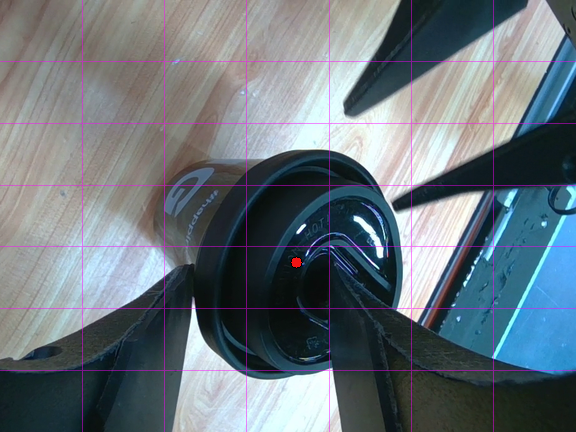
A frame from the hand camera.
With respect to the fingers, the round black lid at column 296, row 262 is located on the right.
